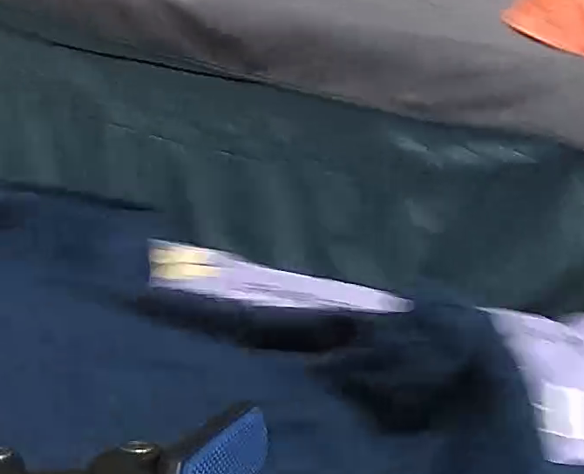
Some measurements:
the surface at (190, 109) depth (from camera):
79 centimetres
distance from camera to the surface at (458, 447):
21 centimetres
the surface at (331, 270) depth from viewpoint:
83 centimetres
the surface at (519, 225) z-depth:
67 centimetres
more remote of the surface at (536, 273) and the surface at (60, 314):
the surface at (536, 273)
the surface at (536, 273) to the surface at (60, 314) straight line:
55 centimetres
the surface at (173, 64) distance from viewpoint:
77 centimetres
3D dist the surface at (519, 225) to the surface at (173, 64):
45 centimetres
